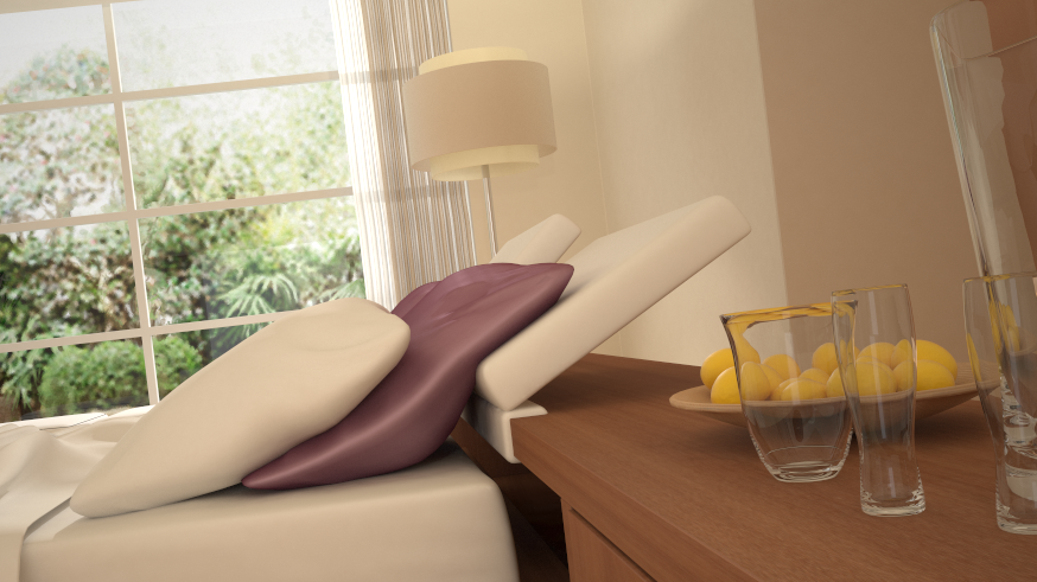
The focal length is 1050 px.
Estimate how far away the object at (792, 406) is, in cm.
87.6
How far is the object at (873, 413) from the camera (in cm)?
72.1
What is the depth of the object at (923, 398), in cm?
110.3
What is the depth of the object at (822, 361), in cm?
111.9
